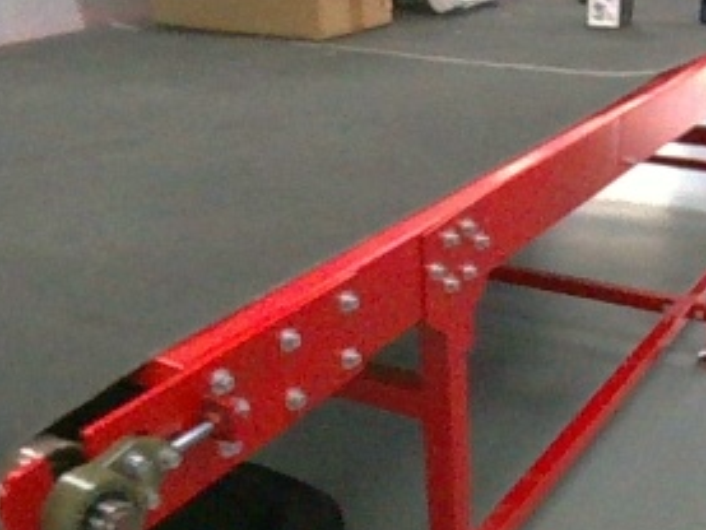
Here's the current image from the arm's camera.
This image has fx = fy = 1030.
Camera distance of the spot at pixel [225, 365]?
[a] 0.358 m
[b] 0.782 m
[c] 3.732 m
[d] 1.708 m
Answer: b
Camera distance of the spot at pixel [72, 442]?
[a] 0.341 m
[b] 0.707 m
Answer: b
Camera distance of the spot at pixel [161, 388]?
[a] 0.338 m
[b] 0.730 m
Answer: b
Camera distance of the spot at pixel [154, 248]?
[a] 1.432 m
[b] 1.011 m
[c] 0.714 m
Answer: b
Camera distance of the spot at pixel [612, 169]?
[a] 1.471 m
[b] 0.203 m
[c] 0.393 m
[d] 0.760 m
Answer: a
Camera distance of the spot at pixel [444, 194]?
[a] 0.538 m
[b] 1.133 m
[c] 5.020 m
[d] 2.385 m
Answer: b
